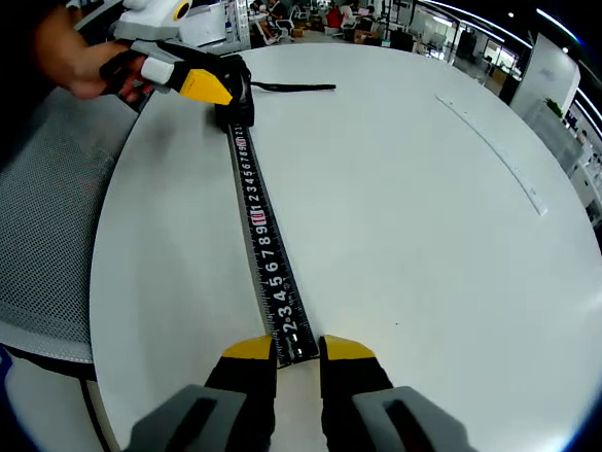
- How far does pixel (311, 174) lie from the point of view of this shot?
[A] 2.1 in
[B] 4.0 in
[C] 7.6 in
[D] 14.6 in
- C
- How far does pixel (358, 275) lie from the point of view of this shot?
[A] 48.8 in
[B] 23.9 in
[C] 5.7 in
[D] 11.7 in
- C
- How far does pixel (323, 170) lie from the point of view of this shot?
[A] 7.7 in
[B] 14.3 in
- A
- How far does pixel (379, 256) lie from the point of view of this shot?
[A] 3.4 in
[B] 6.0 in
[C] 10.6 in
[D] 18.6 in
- B
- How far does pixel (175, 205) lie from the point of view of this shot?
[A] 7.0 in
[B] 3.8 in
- A
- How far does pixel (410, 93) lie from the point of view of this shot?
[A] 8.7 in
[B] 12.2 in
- B
